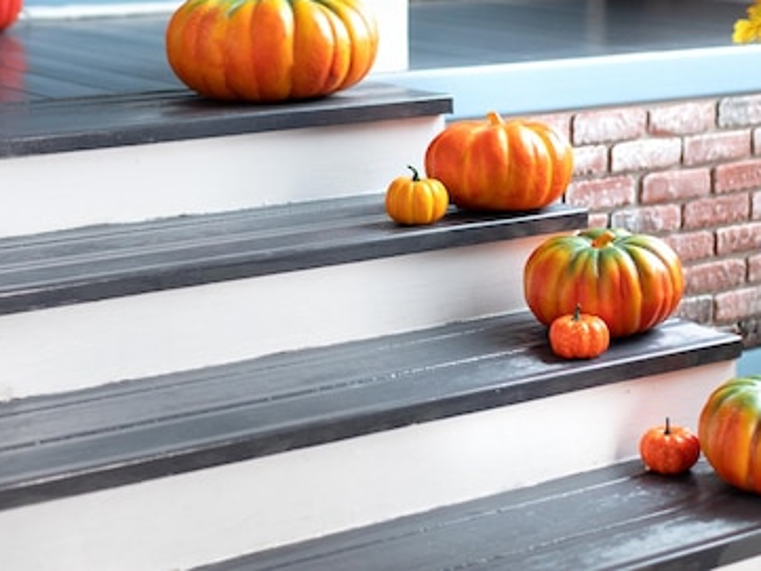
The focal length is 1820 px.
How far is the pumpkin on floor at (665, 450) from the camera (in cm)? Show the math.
Edges: (638, 447), (700, 447)
True size ≈ 10.6 cm
Size in pixels = 700 − 638 = 62 px
Depth = focal length × true size / size in pixels = 1820 × 10.6 / 62 = 311.2 cm
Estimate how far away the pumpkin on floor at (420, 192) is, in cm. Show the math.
Edges: (384, 199), (449, 199)
True size ≈ 12.2 cm
Size in pixels = 449 − 384 = 65 px
Depth = focal length × true size / size in pixels = 1820 × 12.2 / 65 = 341.6 cm
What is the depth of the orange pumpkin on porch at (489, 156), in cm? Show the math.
Edges: (423, 162), (573, 162)
True size ≈ 29.0 cm
Size in pixels = 573 − 423 = 150 px
Depth = focal length × true size / size in pixels = 1820 × 29.0 / 150 = 351.9 cm
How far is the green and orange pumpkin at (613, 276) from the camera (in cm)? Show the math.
Edges: (522, 283), (684, 283)
True size ≈ 29.5 cm
Size in pixels = 684 − 522 = 162 px
Depth = focal length × true size / size in pixels = 1820 × 29.5 / 162 = 331.4 cm
